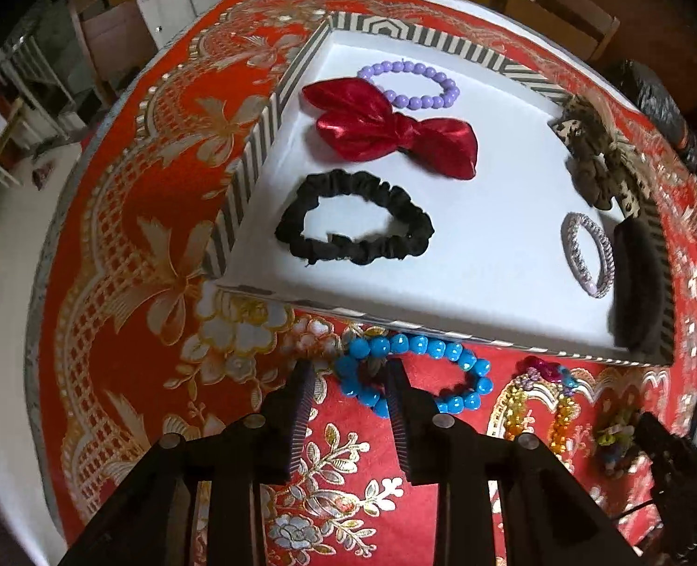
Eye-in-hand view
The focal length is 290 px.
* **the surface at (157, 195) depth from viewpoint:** 142 mm.
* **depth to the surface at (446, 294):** 139 mm.
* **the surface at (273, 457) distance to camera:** 67 mm.
